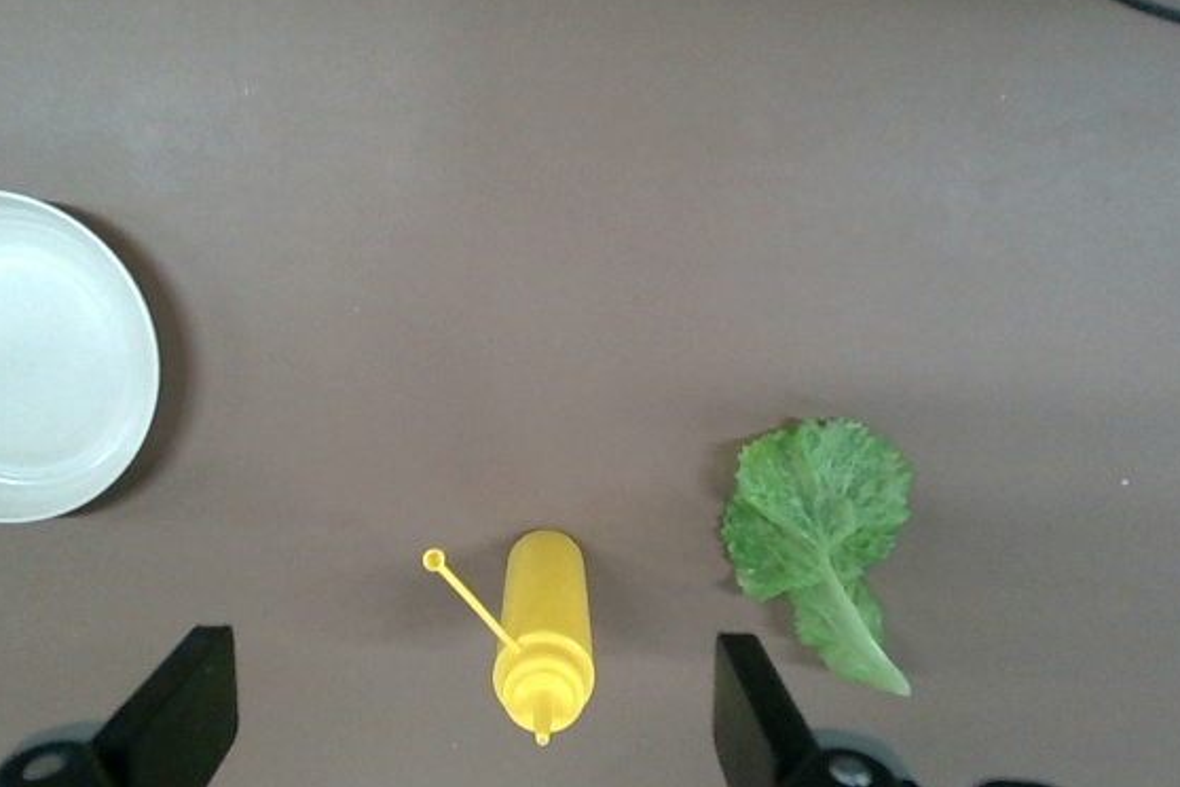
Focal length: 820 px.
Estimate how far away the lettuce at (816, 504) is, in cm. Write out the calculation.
Physical size ≈ 13.7 cm
Endpoints: (814, 646), (818, 422)
Size in the image = √((818 − 814)² + (646 − 422)²) = 224 px
Distance = focal length × physical size ÷ size in the image = 820 × 13.7 ÷ 224 = 50.2 cm
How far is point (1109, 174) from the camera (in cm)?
47.7
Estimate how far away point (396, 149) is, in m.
0.48
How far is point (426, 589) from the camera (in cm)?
52.0
